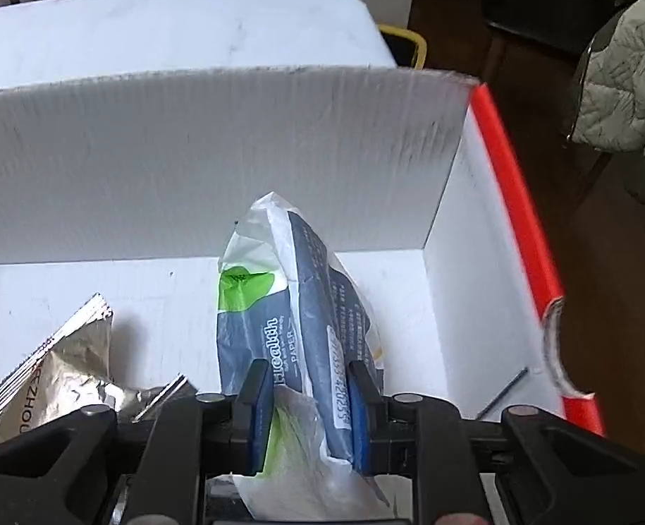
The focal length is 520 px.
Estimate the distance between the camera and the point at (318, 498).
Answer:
about 12.8 cm
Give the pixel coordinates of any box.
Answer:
(173, 143)
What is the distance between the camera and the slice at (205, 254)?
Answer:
The camera can't see the slice from here.
